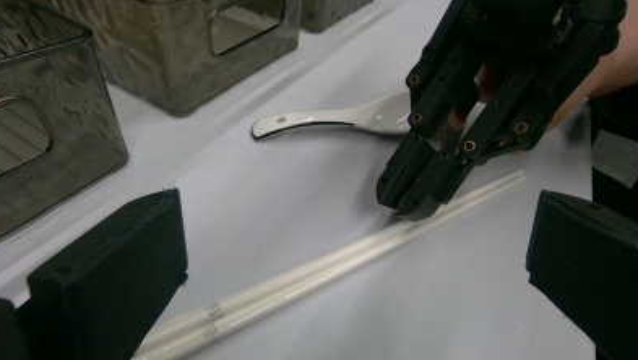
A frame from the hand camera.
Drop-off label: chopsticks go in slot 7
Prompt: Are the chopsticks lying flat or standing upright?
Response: Lying flat

Prompt: Work out how far the spot at (599, 224) is from the camera's viewpoint.
Response: 0.07 m

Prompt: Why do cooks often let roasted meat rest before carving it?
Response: Resting helps the meat hold on to its juices when it is cut.

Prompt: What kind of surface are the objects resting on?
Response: They are resting on a smooth, pale tabletop.

Prompt: From this vantage point, how far off is the white ceramic spoon at (330, 122)?
Response: 0.24 m

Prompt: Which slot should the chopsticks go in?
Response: Slot 7

Prompt: Please tell me the depth of the spot at (518, 128) as seen from the camera.
Response: 0.16 m

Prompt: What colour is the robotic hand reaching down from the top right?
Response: Black

